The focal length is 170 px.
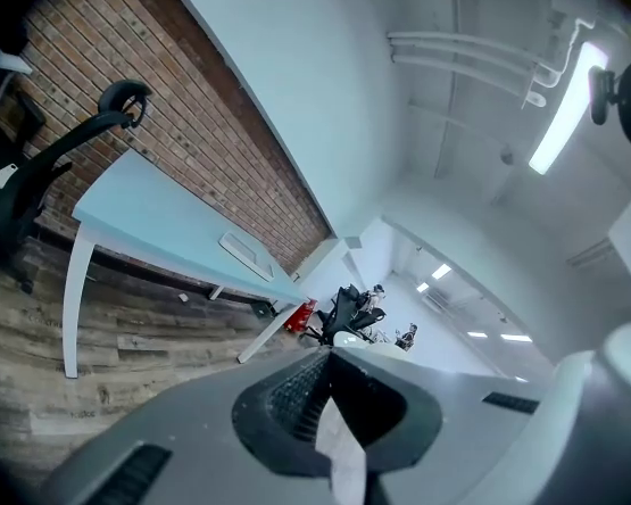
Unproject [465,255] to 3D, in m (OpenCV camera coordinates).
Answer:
(1.973, 0.017, 1.796)

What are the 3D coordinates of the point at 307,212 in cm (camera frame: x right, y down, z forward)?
(-9.4, -46.5, 195.3)

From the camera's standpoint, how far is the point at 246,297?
6.805ft

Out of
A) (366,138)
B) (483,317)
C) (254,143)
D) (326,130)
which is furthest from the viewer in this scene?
(483,317)

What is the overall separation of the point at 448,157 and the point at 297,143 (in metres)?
2.302

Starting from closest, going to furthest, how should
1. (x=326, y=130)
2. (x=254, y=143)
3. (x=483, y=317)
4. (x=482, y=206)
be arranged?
(x=254, y=143), (x=326, y=130), (x=482, y=206), (x=483, y=317)

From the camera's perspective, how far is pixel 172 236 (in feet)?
1.563

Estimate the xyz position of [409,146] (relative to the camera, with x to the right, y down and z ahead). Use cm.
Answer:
(144.8, -170.1, 224.2)

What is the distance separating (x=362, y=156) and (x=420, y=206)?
4.120 ft

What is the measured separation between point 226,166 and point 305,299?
1107mm

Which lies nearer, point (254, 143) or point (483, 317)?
point (254, 143)

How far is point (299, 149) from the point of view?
4.095 feet

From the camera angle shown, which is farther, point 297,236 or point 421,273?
point 421,273

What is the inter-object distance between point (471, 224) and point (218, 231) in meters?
2.935

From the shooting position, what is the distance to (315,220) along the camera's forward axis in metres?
2.142

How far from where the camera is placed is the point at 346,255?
3218 millimetres

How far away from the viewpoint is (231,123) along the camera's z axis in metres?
0.938

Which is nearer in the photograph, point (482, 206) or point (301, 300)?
point (301, 300)

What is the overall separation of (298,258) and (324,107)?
1.778 meters

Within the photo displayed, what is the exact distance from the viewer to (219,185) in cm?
115.4

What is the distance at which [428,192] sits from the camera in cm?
232.7

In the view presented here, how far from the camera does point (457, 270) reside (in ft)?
6.133

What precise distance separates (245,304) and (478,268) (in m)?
3.057
